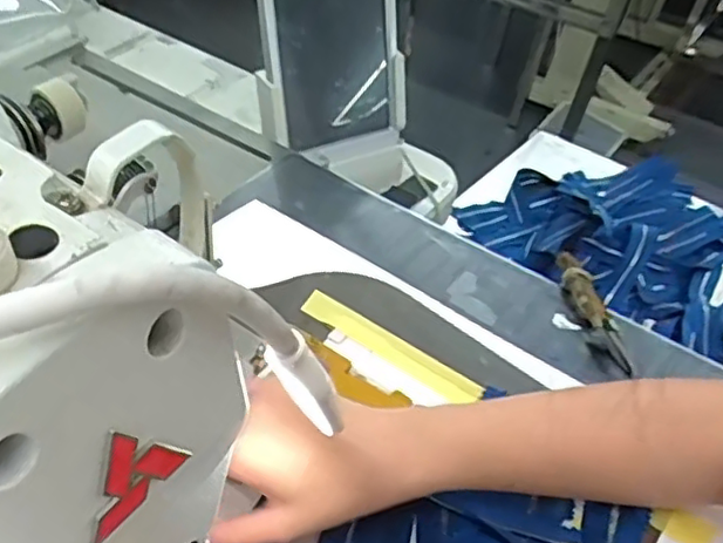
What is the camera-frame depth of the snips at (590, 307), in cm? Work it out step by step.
Edge pixels: (563, 251), (626, 377)
Real size parallel to the image plane ~ 10.4 cm
Size in pixels = sqrt((626 - 563)**2 + (377 - 251)**2) = 141 px
Focal length ~ 710 px
Distance from the camera = focal length * real size / size in pixels = 710 * 10.4 / 141 = 52.4 cm
